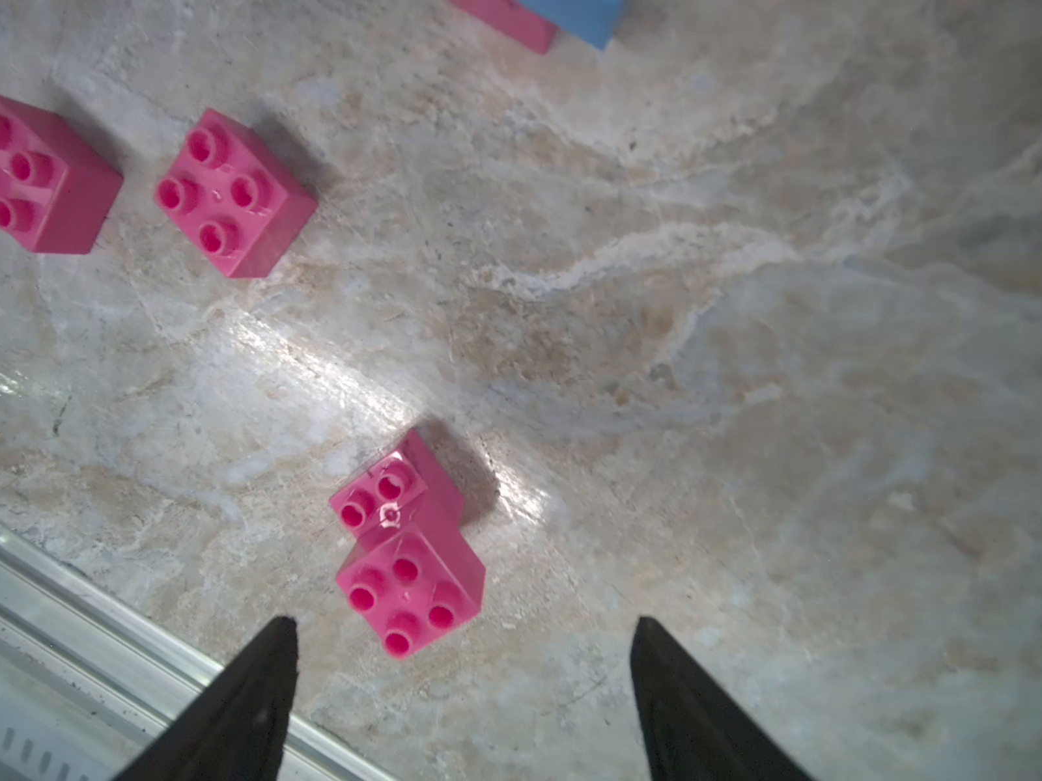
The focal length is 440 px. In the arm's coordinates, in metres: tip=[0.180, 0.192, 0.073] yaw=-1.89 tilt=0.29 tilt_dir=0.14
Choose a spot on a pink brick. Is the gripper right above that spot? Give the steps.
Pink brick: at (409, 589)
Spot straight below the gripper: (499, 503)
Gap right in the picture ≈ -0.022 m
Gap up in the picture ≈ -0.007 m
Picture right, in the arm's axes = (cos(yaw), sin(yaw)) = (cos(-1.89), sin(-1.89)) = (-0.314, -0.949)
Picture up, in the arm's axes = (-sin(yaw), cos(yaw)) = (0.949, -0.314)
Move = gap right × picture right + gap up × picture up = -0.022 × (-0.314, -0.949) + (-0.007) × (0.949, -0.314) = (0.000, 0.023) m
New position = tip + move = (0.180, 0.192) + (0.000, 0.023) = (0.180, 0.215) m
Length of the move = √(0.000² + 0.023²) = 0.023 m
Lined up (within 0.02 m)? 0.023 ≥ 0.02, so no
